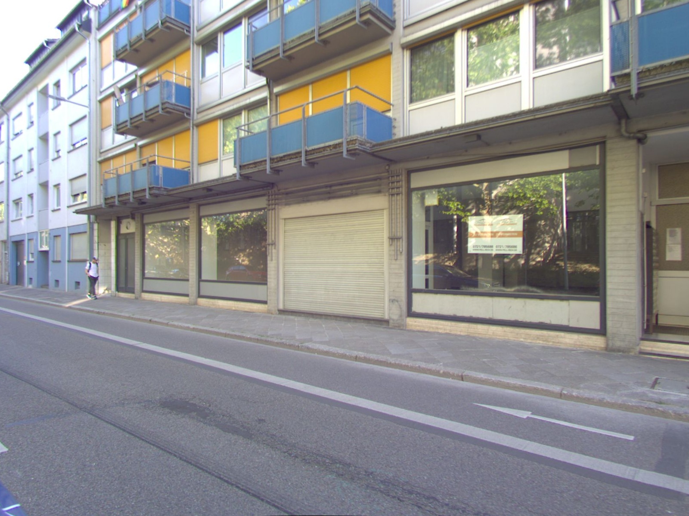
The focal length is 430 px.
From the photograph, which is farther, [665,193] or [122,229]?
[122,229]

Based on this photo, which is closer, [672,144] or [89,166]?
[672,144]

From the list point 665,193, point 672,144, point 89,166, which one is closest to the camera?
point 672,144

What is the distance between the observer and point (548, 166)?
7.67 metres

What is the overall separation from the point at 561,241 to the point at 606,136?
14.3m

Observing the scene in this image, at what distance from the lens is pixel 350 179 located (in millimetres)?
10296

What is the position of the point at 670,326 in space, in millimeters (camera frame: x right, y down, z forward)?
(6018, 1225, 8368)

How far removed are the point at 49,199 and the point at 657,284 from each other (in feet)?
89.5

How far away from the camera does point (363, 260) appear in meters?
10.1

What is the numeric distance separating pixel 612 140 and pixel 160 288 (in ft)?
47.6

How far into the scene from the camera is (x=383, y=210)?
9.78 meters

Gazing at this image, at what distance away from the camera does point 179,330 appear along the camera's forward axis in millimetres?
10357

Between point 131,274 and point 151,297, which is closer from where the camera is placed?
point 151,297

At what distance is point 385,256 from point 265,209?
405cm

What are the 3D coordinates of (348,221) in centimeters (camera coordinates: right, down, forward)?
(9, -85, 1032)

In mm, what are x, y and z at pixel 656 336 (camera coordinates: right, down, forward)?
(4922, 1205, 7147)

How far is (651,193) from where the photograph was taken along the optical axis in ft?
23.9

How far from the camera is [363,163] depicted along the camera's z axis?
9.52 metres

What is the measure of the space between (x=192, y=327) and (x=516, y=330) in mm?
7145

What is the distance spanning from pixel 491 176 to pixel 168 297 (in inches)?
472

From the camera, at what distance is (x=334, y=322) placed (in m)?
10.5

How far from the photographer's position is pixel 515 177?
8006 millimetres

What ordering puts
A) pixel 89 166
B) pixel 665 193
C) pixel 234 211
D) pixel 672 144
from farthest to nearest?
pixel 89 166, pixel 234 211, pixel 665 193, pixel 672 144
